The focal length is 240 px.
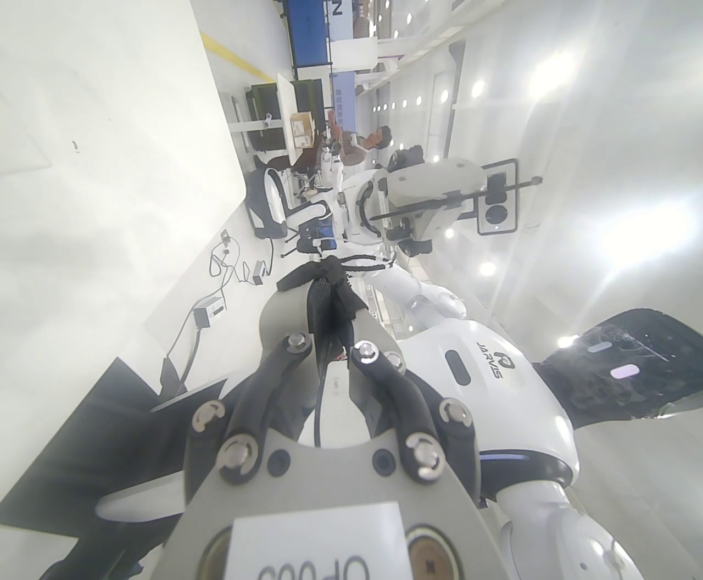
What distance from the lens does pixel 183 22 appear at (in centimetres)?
52.8

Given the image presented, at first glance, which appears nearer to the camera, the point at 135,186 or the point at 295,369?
the point at 295,369

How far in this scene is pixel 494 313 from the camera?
4622mm

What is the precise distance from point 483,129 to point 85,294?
5846mm

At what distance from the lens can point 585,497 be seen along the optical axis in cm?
307.9

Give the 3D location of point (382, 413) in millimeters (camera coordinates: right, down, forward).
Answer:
(14, 41, 79)

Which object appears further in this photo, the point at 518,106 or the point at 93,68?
the point at 518,106

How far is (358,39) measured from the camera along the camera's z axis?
551.0 centimetres

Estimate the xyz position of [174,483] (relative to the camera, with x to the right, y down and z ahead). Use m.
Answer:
(-0.313, 0.374, 0.469)

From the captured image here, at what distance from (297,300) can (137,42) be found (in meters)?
0.570

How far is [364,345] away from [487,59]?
20.392ft

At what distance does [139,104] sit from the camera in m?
0.383

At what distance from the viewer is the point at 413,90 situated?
20.268ft

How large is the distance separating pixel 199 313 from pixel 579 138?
15.279ft

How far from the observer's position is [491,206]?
234 millimetres

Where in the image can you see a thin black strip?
(318,421)

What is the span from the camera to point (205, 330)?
1668 mm

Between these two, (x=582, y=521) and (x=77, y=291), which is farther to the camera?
(x=582, y=521)
